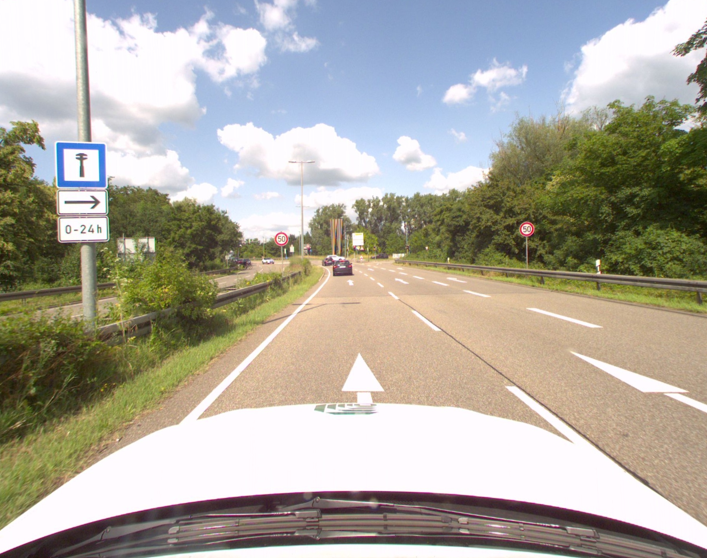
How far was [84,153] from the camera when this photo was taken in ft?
16.1

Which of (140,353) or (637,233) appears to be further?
(637,233)

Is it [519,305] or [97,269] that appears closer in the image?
[519,305]

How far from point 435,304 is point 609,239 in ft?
43.6

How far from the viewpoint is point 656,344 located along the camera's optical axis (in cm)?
666

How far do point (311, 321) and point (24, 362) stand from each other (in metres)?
6.39

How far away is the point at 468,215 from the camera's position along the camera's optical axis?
38.9m

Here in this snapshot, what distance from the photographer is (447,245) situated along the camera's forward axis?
148ft

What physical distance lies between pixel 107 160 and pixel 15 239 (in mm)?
25468

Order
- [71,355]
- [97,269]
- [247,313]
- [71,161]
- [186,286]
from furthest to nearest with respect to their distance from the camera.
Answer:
[97,269], [247,313], [186,286], [71,161], [71,355]

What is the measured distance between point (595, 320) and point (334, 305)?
24.0 ft

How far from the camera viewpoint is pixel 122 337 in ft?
16.0

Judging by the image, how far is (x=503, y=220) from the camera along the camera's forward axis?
31.4m

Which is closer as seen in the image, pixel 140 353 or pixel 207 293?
pixel 140 353

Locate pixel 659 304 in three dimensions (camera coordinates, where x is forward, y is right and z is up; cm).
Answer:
(1115, 861, -70)

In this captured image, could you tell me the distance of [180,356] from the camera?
5764mm

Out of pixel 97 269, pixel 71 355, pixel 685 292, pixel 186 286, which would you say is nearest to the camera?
pixel 71 355

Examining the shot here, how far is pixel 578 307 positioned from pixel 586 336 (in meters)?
4.49

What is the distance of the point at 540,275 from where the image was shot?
60.8 feet

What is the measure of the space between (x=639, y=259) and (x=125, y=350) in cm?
1814

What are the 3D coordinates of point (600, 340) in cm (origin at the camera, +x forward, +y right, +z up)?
(701, 437, -107)

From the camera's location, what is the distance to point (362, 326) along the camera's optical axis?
868 cm

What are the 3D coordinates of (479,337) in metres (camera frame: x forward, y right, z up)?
(7.45, 2.40, -1.08)
